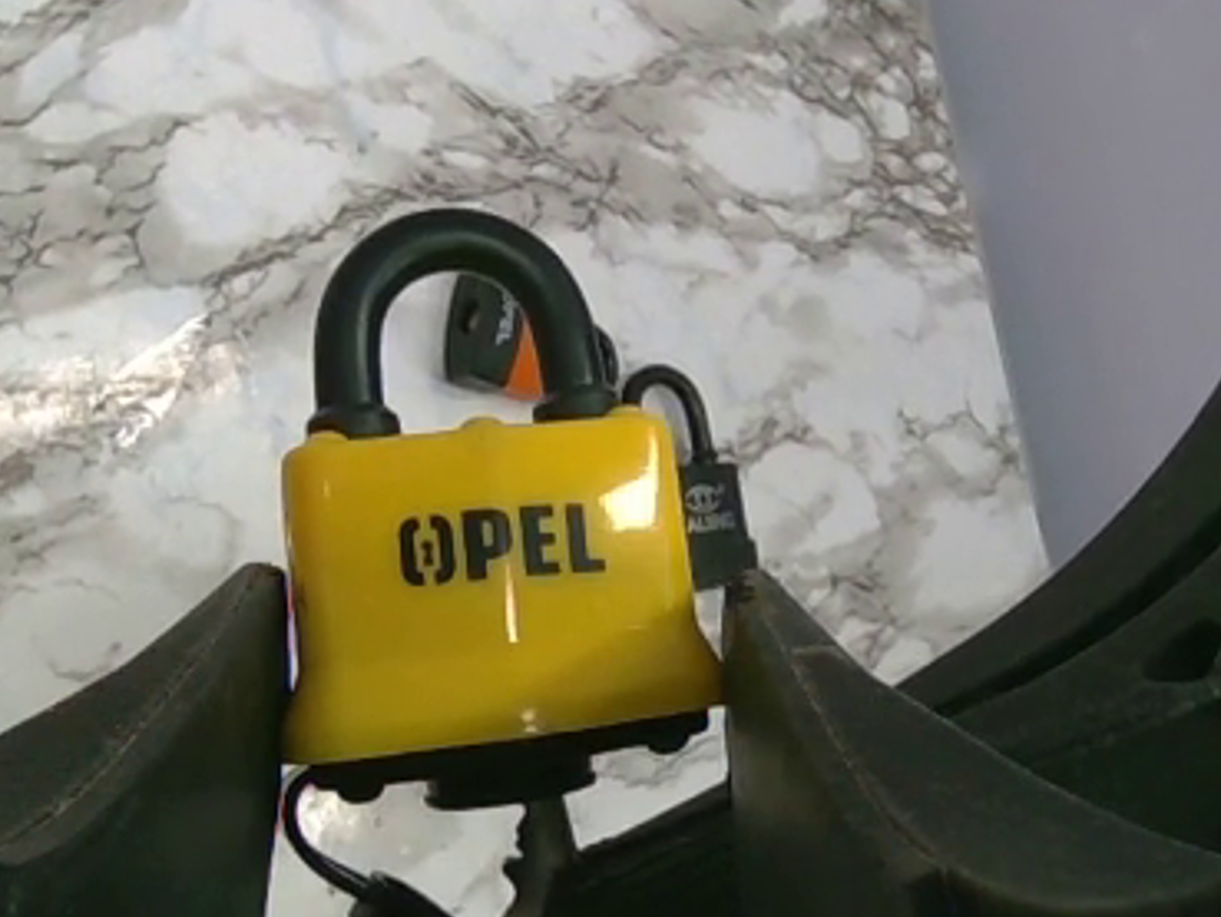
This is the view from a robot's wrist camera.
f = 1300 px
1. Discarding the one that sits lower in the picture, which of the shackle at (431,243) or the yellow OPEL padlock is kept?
the shackle
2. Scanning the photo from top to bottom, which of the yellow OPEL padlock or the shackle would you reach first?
the shackle
